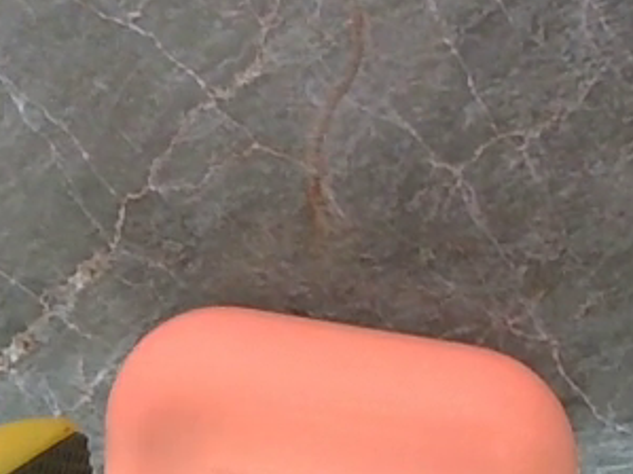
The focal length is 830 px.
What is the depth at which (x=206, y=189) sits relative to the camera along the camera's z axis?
0.392ft

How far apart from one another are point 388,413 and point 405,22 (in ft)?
0.162

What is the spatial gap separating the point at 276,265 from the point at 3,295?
4.3cm

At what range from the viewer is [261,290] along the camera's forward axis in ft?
0.395

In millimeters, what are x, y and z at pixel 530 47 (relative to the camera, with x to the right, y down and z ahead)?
(27, -24, 102)

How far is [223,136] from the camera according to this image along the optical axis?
0.117 metres

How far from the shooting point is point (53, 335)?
0.431 ft

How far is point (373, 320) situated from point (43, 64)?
0.195ft

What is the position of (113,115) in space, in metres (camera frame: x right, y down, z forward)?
(-0.028, -0.017, 0.121)

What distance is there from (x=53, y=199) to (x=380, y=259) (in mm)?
49

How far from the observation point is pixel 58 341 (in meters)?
0.131

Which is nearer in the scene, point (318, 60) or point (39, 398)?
point (318, 60)

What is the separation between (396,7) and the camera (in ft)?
0.348

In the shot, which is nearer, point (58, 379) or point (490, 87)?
point (490, 87)

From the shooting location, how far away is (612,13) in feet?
0.323

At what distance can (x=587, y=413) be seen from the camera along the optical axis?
11.1 centimetres

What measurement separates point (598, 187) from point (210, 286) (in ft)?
0.184

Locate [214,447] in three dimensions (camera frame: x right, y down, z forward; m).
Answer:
(-0.012, 0.025, 0.105)

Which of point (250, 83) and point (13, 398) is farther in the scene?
point (13, 398)

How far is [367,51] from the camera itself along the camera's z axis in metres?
0.109
